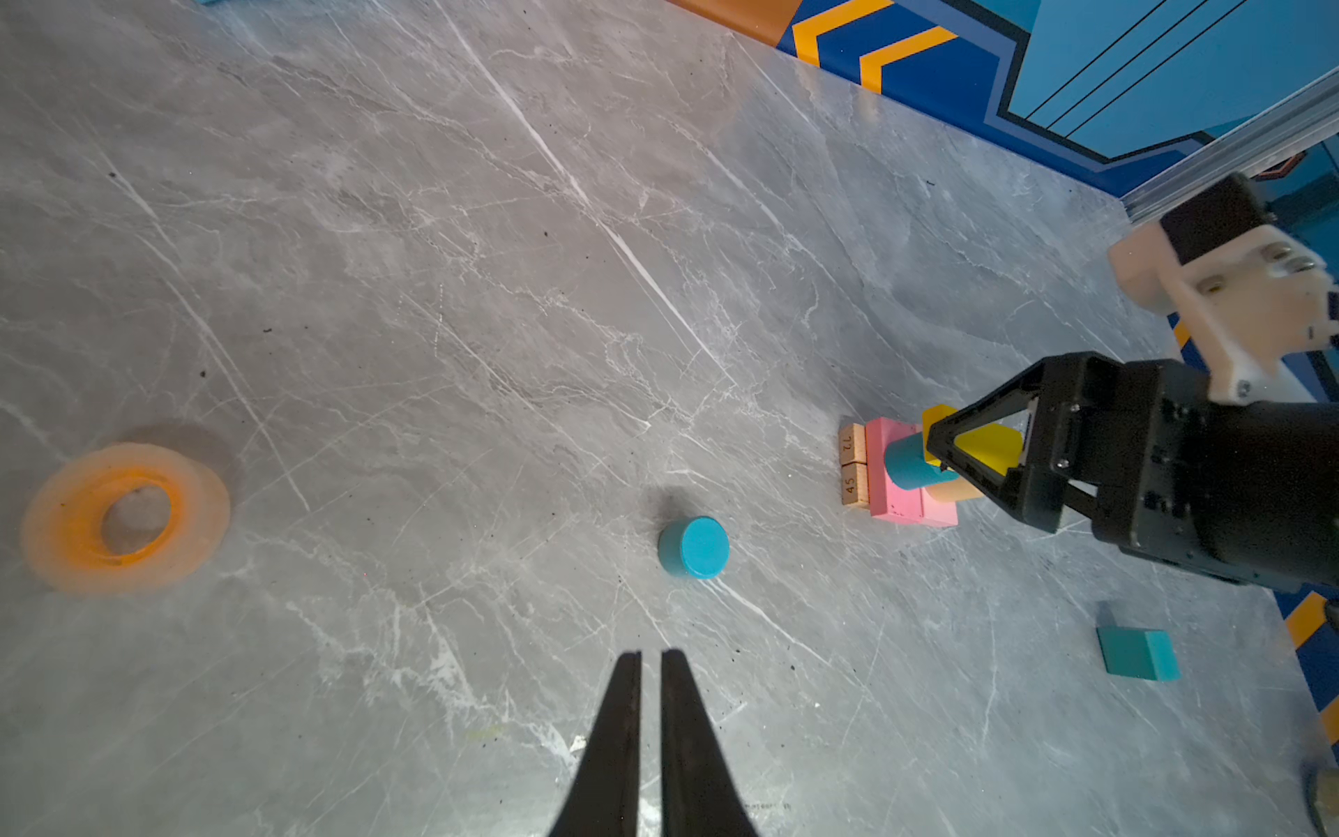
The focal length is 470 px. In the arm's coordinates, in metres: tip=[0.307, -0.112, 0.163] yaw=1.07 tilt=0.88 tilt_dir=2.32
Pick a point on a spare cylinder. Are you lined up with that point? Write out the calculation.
Spare cylinder: at (694, 546)
Going straight down, the gripper lands at: (535, 634)
Offset right in the image ≈ 0.071 m
Offset up in the image ≈ 0.038 m
Image right, in the arm's axes = (cos(yaw), sin(yaw)) = (cos(1.07), sin(1.07)) = (0.480, 0.877)
Image up, in the arm's axes = (-sin(yaw), cos(yaw)) = (-0.877, 0.480)
Move = offset right × image right + offset up × image up = 0.071 × (0.480, 0.877) + 0.038 × (-0.877, 0.480) = (0.001, 0.081) m
New position = tip + move = (0.307, -0.112) + (0.001, 0.081) = (0.308, -0.031) m
Distance to move = √(0.001² + 0.081²) = 0.081 m
Lined up (within 0.02 m)? 0.081 ≥ 0.02, so no
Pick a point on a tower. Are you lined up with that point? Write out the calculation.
Tower: at (898, 499)
Going straight down, the gripper lands at: (535, 634)
Offset right in the image ≈ 0.211 m
Offset up in the image ≈ 0.068 m
Image right, in the arm's axes = (cos(yaw), sin(yaw)) = (cos(1.07), sin(1.07)) = (0.480, 0.877)
Image up, in the arm's axes = (-sin(yaw), cos(yaw)) = (-0.877, 0.480)
Move = offset right × image right + offset up × image up = 0.211 × (0.480, 0.877) + 0.068 × (-0.877, 0.480) = (0.042, 0.218) m
New position = tip + move = (0.307, -0.112) + (0.042, 0.218) = (0.349, 0.106) m
Distance to move = √(0.042² + 0.218²) = 0.222 m
Lined up (within 0.02 m)? 0.222 ≥ 0.02, so no
